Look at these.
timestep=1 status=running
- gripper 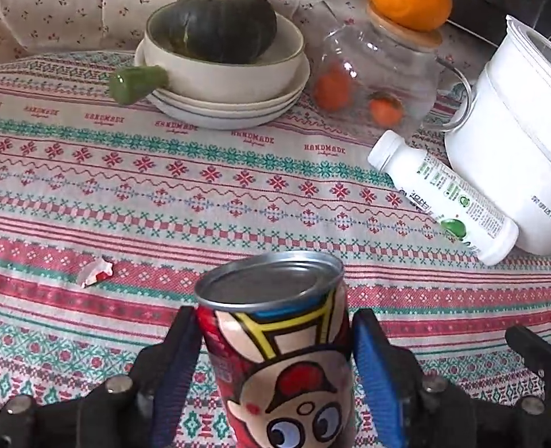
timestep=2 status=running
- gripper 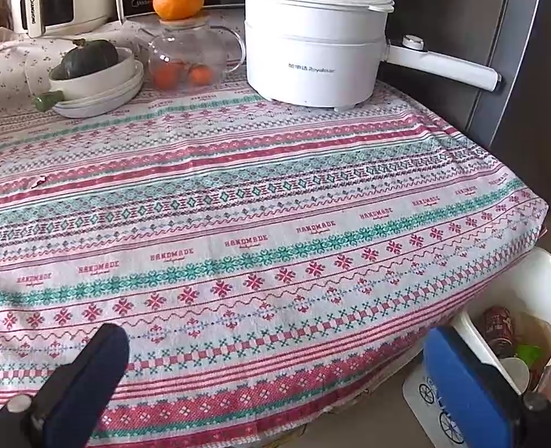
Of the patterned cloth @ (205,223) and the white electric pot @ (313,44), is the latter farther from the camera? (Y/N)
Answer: Y.
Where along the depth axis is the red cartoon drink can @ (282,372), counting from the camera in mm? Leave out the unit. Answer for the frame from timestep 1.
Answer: 94
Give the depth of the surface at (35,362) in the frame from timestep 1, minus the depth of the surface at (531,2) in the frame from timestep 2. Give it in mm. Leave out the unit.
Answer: -193
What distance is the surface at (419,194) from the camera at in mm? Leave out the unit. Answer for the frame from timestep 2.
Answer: 395
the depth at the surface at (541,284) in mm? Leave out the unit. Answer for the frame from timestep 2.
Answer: 418
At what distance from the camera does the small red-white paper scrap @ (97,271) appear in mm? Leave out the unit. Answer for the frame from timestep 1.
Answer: 218
